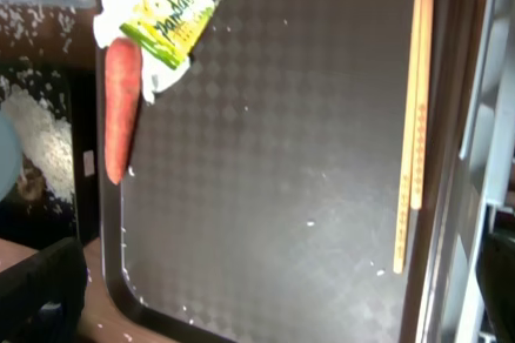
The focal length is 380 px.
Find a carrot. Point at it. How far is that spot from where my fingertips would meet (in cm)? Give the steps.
Where the fingertips would meet: at (283, 269), depth ~ 9.5 cm
Carrot: at (125, 53), depth ~ 31.4 cm
Forward = object depth - fingertip depth = 31.4 - 9.5 = 21.9 cm
Right of the fingertips ~ -13.1 cm
Down from the fingertips ~ -9.8 cm
Total distance = sqrt(forward**2 + right**2 + down**2) = sqrt(21.9**2 + (-13.1)**2 + (-9.8)**2) = 27.3 cm
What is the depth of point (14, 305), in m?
0.066
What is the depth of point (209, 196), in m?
0.331
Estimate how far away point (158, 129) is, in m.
0.341
